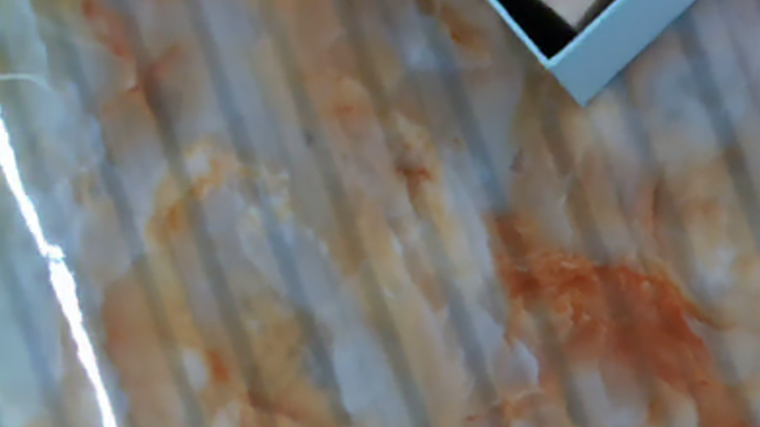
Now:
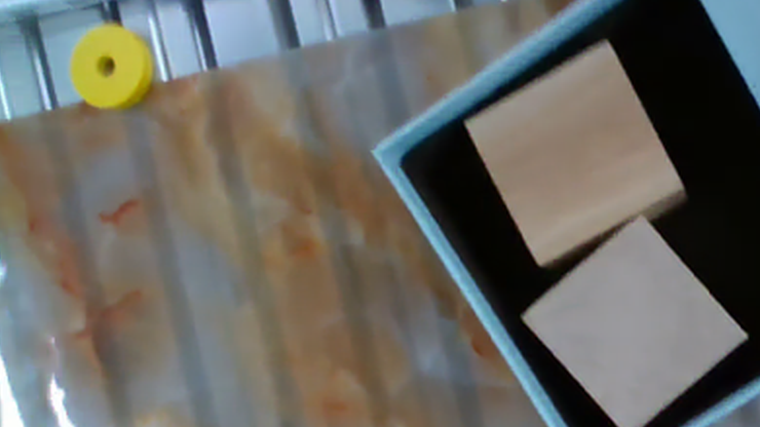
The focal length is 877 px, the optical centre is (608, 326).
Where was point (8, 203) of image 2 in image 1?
out of view
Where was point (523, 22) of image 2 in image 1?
out of view
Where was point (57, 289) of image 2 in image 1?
[111, 56]
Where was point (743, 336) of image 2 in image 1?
out of view
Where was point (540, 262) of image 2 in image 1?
out of view
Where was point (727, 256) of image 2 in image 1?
out of view
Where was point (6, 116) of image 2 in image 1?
out of view
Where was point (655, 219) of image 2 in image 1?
out of view
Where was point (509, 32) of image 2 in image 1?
out of view
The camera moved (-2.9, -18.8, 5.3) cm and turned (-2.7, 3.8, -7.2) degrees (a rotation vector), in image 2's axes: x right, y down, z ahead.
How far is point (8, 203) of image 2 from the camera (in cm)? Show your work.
Match in image 1: out of view, so can't triangulate
Depth ≈ 40.5 cm
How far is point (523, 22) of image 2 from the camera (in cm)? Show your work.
Match in image 1: out of view, so can't triangulate
Depth ≈ 37.6 cm
